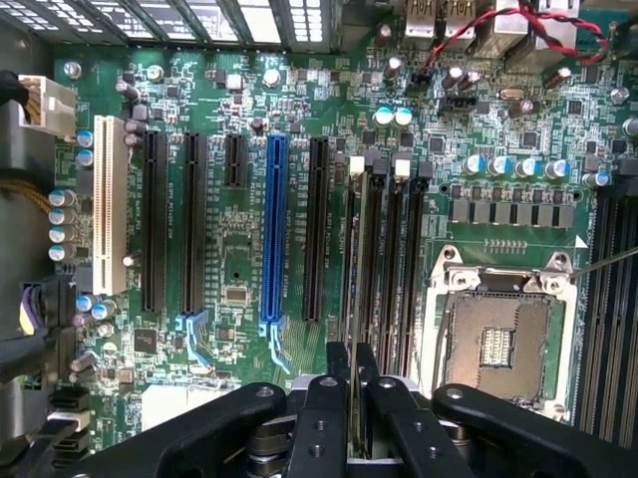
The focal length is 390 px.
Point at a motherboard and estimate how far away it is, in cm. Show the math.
Position in the image: (277, 204)
Edge pixels: (56, 249), (594, 230)
Size in the image = sqrt((594 - 56)**2 + (249 - 230)**2) = 538 px
Real size ~ 27.0 cm
Distance = focal length * real size / size in the image = 390 * 27.0 / 538 = 19.6 cm
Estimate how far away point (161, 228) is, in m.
0.197
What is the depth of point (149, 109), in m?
0.196
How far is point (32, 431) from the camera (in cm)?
20.4
